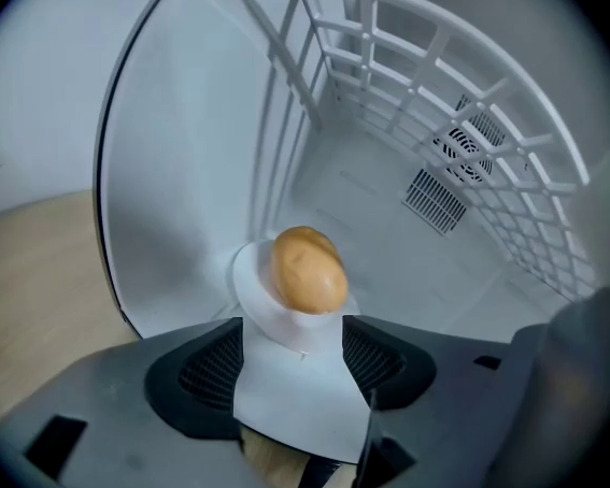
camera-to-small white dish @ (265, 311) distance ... 5.0 in
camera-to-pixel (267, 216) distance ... 7.4 in
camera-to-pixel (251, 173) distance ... 4.3 in
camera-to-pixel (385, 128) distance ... 5.7 in
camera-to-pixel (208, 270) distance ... 4.7 in
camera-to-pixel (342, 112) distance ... 6.3 in
